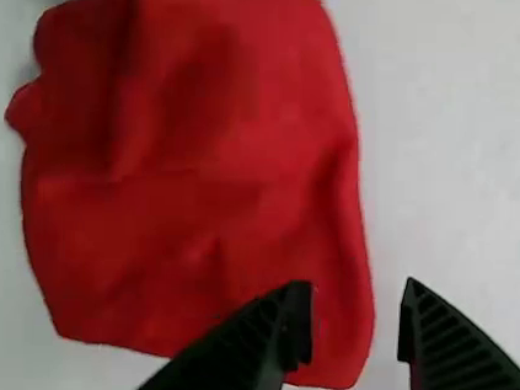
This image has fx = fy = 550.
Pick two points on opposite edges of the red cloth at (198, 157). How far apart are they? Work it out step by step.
Real size ≈ 14.9 cm
Opposite edges: (23, 174), (357, 143)
Apparent size = √((357 − 23)² + (174 − 143)²) = 335 px
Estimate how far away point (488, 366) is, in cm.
10.1
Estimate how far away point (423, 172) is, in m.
0.242
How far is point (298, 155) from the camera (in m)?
0.224
